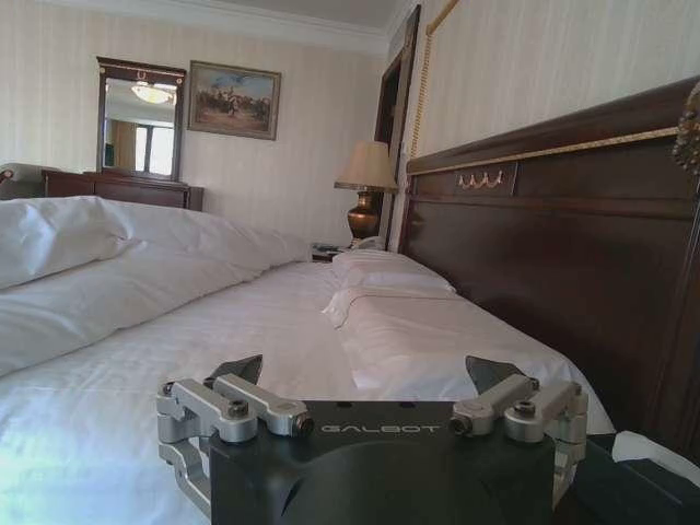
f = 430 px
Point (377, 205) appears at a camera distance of 3.0 meters.
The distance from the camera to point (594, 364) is 0.9 meters.
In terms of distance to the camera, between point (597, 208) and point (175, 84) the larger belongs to point (175, 84).
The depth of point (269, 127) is 4.0 meters.
